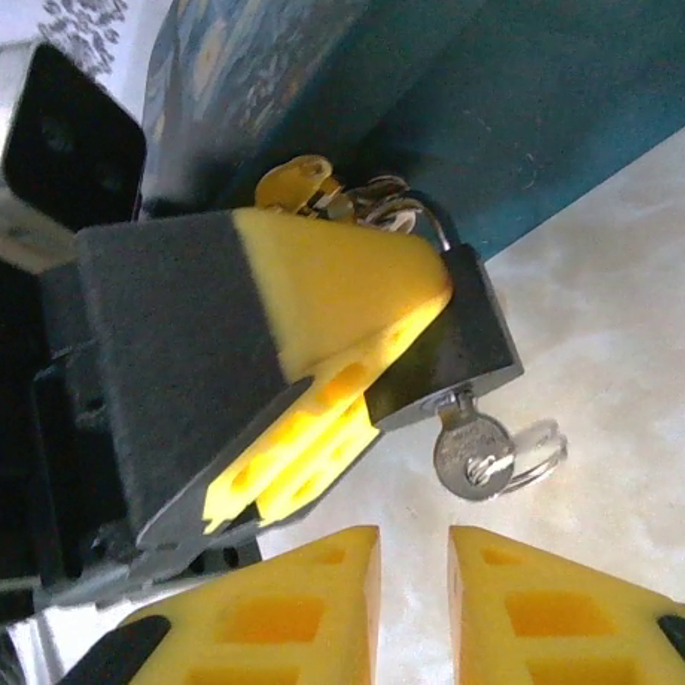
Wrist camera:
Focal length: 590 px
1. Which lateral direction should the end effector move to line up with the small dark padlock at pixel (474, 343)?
right
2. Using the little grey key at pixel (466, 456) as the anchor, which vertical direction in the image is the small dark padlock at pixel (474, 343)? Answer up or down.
up
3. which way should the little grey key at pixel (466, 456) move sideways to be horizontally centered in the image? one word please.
left
